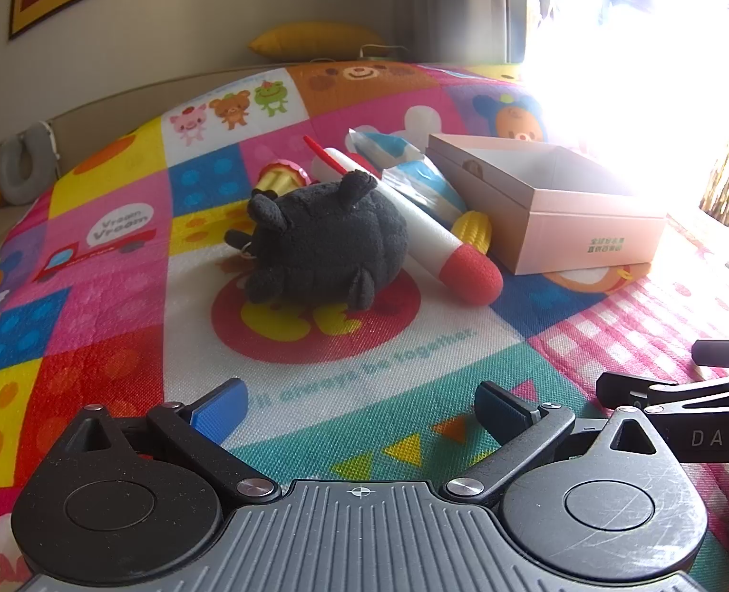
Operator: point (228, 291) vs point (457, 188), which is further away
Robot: Point (457, 188).
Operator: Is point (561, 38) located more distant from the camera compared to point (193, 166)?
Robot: Yes.
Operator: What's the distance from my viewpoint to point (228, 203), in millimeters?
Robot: 366 millimetres.
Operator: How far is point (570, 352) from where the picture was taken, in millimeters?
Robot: 178 millimetres.
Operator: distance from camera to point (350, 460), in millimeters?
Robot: 128 millimetres.
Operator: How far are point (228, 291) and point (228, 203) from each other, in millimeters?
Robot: 187 millimetres.
